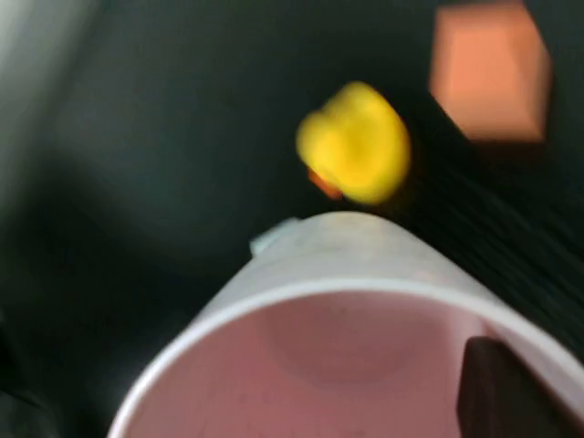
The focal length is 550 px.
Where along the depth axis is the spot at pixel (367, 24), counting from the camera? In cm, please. It's 37.2cm away.
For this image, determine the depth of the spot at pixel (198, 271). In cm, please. The depth is 40.8cm.
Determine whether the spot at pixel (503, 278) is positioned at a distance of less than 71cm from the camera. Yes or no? yes
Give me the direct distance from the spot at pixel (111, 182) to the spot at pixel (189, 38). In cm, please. ~13.8cm
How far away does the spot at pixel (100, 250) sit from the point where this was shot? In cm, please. 46.8cm from the camera.
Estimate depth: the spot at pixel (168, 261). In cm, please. The spot at pixel (168, 261) sits about 42.6cm away.
